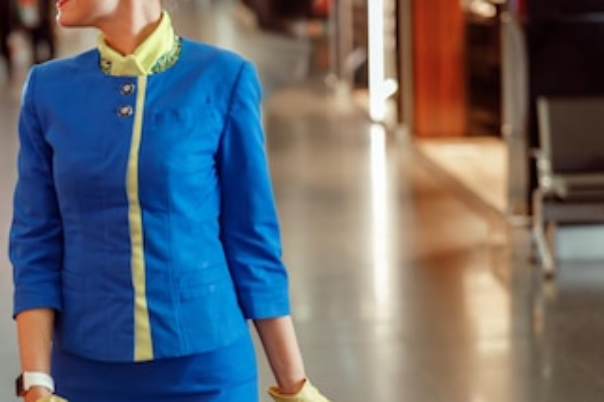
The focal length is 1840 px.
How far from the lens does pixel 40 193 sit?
291cm

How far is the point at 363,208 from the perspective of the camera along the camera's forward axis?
12330mm

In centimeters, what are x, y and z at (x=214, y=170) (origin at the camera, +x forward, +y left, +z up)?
(290, 14, 5)

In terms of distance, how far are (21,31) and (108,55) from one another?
3397 centimetres

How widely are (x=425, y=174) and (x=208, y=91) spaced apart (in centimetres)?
1148

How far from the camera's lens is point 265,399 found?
6.90m

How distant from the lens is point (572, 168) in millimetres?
10216

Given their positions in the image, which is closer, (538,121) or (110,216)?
(110,216)

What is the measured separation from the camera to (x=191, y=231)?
9.38 feet

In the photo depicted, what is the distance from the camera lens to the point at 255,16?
45933 mm

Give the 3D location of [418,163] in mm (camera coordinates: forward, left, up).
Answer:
(15130, -945, 307)

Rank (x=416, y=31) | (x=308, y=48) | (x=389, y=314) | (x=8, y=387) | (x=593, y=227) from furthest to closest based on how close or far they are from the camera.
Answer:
(x=308, y=48)
(x=416, y=31)
(x=593, y=227)
(x=389, y=314)
(x=8, y=387)

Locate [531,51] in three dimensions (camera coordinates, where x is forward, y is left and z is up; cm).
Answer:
(1037, -127, 83)

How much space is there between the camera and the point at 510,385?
6970 millimetres

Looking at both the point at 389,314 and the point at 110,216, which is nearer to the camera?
the point at 110,216

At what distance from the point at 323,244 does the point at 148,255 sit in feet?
25.7

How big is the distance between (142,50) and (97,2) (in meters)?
0.10

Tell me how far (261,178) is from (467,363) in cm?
459

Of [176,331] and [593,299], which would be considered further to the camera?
[593,299]

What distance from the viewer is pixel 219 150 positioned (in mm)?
2893

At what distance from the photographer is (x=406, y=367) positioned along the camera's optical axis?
7.31 meters

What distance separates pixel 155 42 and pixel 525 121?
25.3 feet

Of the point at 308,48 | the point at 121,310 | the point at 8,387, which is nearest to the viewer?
the point at 121,310
